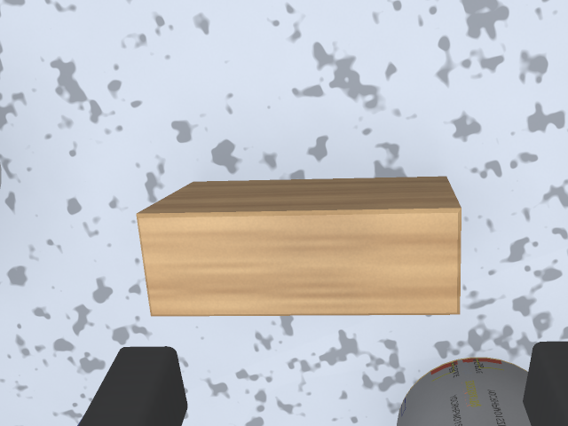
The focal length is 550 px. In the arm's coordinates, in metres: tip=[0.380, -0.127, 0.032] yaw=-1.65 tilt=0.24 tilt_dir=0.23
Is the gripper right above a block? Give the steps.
Block: pixel (304, 248)
Where the gripper would land: (371, 253)
Offset right in the image ~ -0.019 m
Offset up in the image ~ 0.001 m
Image right, in the arm's axes = (cos(yaw), sin(yaw)) = (cos(-1.65), sin(-1.65)) = (-0.079, -0.997)
Image up, in the arm's axes = (-sin(yaw), cos(yaw)) = (0.997, -0.079)
Move = offset right * image right + offset up * image up = -0.019 * (-0.079, -0.997) + 0.001 * (0.997, -0.079) = (0.002, 0.019) m
New position = tip + move = (0.380, -0.127) + (0.002, 0.019) = (0.382, -0.108) m
Distance to move = sqrt(0.002**2 + 0.019**2) = 0.019 m
Lined up (within 0.02 m)? 0.019 < 0.02, so yes
